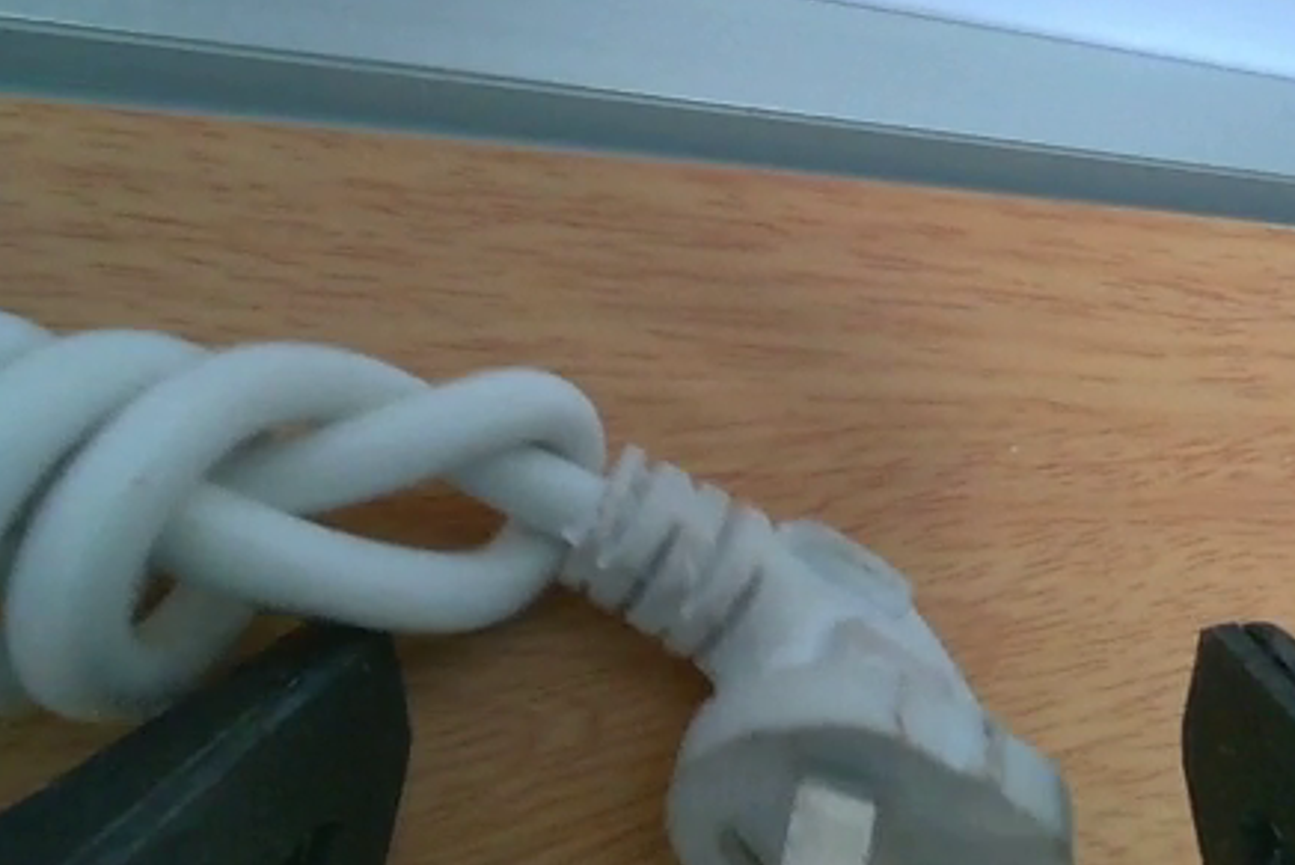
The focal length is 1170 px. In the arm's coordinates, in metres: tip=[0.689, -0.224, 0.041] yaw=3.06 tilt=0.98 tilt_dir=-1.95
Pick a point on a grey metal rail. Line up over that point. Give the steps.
Grey metal rail: pixel (800, 90)
Spot straight below the gripper: (797, 685)
Error right in the picture: about 0.011 m
Error up in the picture: about 0.079 m
Picture right, in the arm's axes = (cos(yaw), sin(yaw)) = (cos(3.06), sin(3.06)) = (-0.997, 0.082)
Picture up, in the arm's axes = (-sin(yaw), cos(yaw)) = (-0.082, -0.997)
Move = error right * picture right + error up * picture up = 0.011 * (-0.997, 0.082) + 0.079 * (-0.082, -0.997) = (-0.017, -0.078) m
Goal = tip + move = (0.689, -0.224) + (-0.017, -0.078) = (0.672, -0.302) m
Distance to move = sqrt((-0.017)^2 + (-0.078)^2) = 0.080 m
Already lined up (within 0.02 m)? 0.080 >= 0.02, so no
